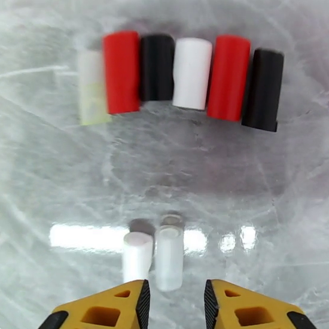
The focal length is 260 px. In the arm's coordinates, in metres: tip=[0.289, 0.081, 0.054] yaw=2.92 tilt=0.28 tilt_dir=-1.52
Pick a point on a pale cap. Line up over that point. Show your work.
Pale cap: at (169, 259)
Going straight down, the gripper lands at: (186, 234)
Offset right in the picture: about -0.010 m
Offset up in the picture: about -0.018 m
Picture right, in the arm's axes = (cos(yaw), sin(yaw)) = (cos(2.92), sin(2.92)) = (-0.976, 0.220)
Picture up, in the arm's axes = (-sin(yaw), cos(yaw)) = (-0.220, -0.976)
Move = offset right * picture right + offset up * picture up = -0.010 * (-0.976, 0.220) + (-0.018) * (-0.220, -0.976) = (0.014, 0.015) m
Target = tip + move = (0.289, 0.081) + (0.014, 0.015) = (0.303, 0.096) m
Distance to move = sqrt(0.014^2 + 0.015^2) = 0.021 m
Lined up already (within 0.02 m)? 0.021 >= 0.02, so no
